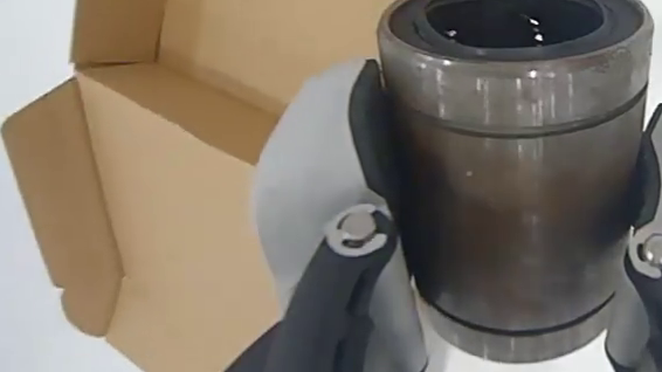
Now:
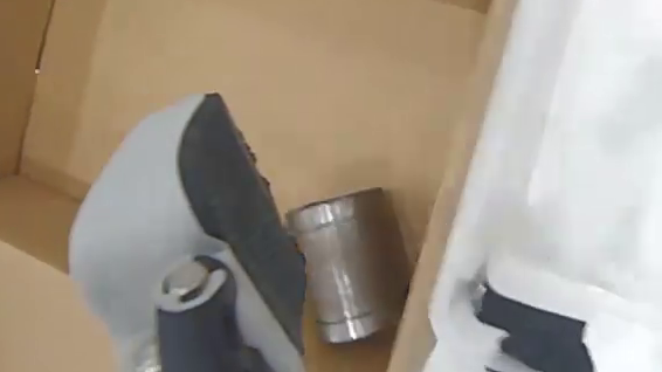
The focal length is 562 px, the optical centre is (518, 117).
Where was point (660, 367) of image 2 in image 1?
out of view
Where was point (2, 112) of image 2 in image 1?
[145, 4]
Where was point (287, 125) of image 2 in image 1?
[374, 23]
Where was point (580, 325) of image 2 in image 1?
hidden
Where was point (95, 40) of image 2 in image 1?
out of view
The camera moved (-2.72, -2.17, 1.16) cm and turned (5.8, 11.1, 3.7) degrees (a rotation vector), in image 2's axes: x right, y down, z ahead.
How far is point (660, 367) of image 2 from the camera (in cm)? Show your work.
Match in image 1: out of view, so can't triangulate
Depth ≈ 30.1 cm
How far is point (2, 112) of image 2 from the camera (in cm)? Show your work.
Match in image 1: (145, 4)
Lens distortion: too large to triangulate
Depth ≈ 33.6 cm
